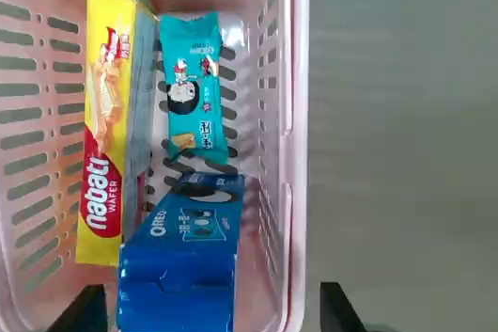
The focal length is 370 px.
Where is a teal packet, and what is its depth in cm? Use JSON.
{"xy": [190, 42], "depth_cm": 30.0}
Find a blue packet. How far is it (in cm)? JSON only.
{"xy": [179, 259], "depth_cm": 18.6}
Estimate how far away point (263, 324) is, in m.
0.24
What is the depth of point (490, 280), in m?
0.37
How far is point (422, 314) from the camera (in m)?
0.38
